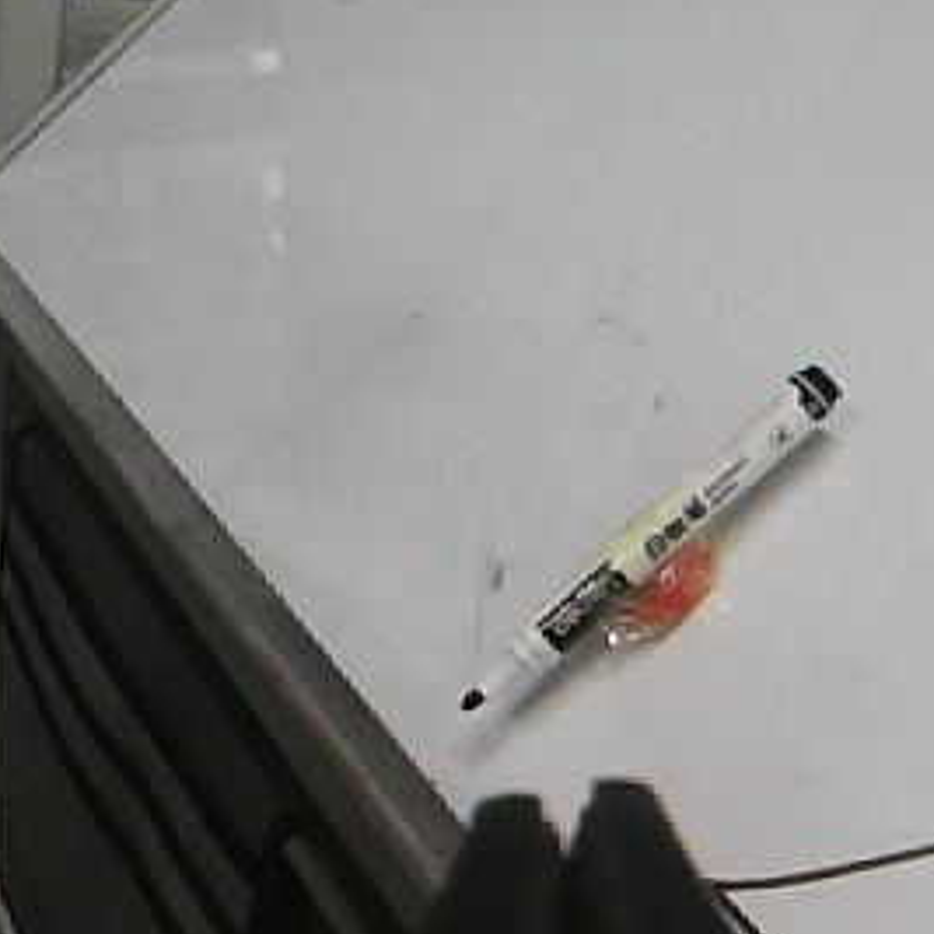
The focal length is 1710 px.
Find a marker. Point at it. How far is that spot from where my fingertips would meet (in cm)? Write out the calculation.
Where the fingertips would meet: pixel (594, 915), depth ≈ 11.7 cm
Marker: pixel (792, 418), depth ≈ 47.4 cm
Ahead = object depth − fingertip depth = 47.4 − 11.7 = 35.7 cm
Right of the fingertips ≈ 5.7 cm
Down from the fingertips ≈ -4.1 cm
Distance = √(ahead² + right² + down²) = √(35.7² + 5.7² + (-4.1)²) = 36.4 cm
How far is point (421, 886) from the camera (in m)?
0.470
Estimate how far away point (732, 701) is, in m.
0.455
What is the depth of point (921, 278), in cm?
50.5
